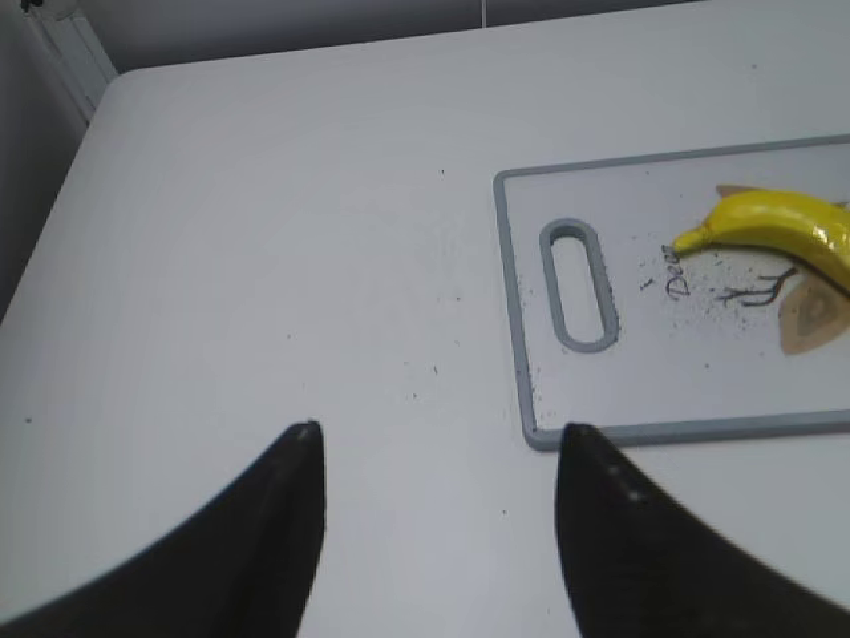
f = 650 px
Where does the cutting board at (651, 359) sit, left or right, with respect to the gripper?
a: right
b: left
a
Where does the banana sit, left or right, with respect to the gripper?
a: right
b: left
a
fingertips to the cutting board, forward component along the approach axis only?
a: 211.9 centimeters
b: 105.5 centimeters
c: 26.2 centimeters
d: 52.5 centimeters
c
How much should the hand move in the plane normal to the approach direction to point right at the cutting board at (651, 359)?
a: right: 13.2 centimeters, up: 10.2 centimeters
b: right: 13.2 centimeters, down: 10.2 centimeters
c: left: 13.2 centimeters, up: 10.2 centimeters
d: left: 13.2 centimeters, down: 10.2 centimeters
b
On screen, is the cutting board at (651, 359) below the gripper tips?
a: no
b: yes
a
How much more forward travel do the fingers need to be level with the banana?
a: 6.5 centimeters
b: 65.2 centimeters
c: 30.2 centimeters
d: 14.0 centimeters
c
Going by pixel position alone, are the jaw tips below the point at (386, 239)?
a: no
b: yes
b
